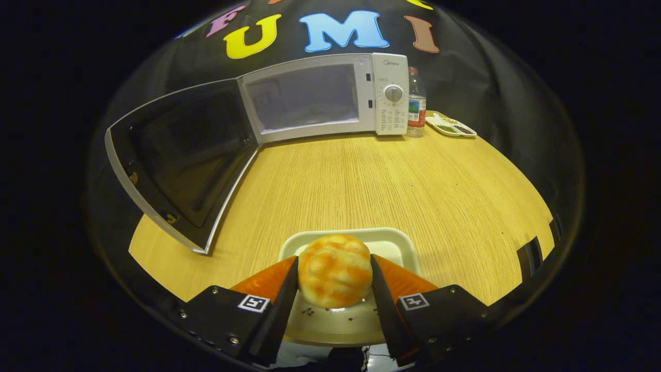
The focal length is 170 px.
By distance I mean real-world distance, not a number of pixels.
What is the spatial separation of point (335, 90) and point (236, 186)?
319mm

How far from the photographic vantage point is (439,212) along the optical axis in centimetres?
20.1

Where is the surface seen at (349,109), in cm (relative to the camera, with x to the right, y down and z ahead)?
(3.2, -21.4, 33.8)

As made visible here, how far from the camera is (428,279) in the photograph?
0.137m

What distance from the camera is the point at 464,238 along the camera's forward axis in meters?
0.161

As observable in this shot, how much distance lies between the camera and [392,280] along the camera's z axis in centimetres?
9.4

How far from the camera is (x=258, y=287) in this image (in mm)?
83

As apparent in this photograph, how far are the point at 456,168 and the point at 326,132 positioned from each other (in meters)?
0.299

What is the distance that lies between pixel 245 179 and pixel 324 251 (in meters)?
0.298

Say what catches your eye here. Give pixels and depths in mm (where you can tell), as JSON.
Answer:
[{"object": "pale square plate", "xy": [397, 243], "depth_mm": 176}, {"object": "clear water bottle", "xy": [416, 103]}, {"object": "round dial", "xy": [393, 93], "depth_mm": 273}, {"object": "wooden table", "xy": [392, 181], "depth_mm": 262}, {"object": "round golden bun", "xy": [334, 269], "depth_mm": 108}, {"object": "small white divided dish", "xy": [449, 128], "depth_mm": 375}]

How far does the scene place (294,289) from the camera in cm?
10.4

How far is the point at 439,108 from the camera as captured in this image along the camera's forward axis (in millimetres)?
559

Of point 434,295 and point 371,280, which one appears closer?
point 434,295

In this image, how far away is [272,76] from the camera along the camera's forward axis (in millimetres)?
258

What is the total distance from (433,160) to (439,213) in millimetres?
147

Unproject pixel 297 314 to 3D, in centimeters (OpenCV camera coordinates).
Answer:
(-3.9, 14.3, 12.5)

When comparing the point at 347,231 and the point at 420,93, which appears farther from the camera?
the point at 420,93

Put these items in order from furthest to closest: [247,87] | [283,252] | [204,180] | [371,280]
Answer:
[247,87]
[204,180]
[283,252]
[371,280]
